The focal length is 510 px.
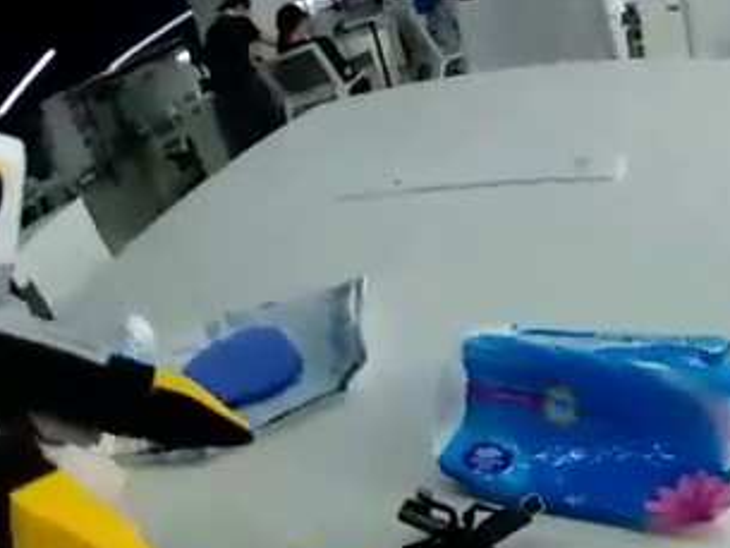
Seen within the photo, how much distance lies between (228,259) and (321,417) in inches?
12.14

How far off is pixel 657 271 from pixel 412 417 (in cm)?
18.0

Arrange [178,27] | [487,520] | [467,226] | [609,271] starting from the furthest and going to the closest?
1. [178,27]
2. [467,226]
3. [609,271]
4. [487,520]

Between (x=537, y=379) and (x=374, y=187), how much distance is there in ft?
1.28

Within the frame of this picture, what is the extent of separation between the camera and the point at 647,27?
2.28 metres

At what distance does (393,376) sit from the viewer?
28.8 cm

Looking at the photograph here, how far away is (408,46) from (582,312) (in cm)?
372.4

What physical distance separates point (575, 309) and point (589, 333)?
0.03 m

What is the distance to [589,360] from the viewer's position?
19.6 centimetres

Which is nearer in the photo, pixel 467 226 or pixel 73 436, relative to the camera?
pixel 73 436

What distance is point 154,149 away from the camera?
472.9 centimetres

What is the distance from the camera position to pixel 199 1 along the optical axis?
16.193 feet

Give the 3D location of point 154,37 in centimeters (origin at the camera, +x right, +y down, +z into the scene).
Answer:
(-257.4, -273.0, 499.3)

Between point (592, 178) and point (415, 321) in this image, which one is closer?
point (415, 321)

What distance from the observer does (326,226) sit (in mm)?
517

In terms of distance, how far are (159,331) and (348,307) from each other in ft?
0.79

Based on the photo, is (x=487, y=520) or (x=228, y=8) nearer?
(x=487, y=520)

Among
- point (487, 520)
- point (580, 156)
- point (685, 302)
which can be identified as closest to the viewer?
point (487, 520)

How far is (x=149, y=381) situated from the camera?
7.28 inches

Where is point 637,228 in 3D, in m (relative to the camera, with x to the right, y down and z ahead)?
(0.197, -0.039, 0.330)

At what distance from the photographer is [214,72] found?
3.39m

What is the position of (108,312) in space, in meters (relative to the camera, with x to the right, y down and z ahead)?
(-0.329, 0.035, 0.578)

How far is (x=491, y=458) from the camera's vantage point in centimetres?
20.7
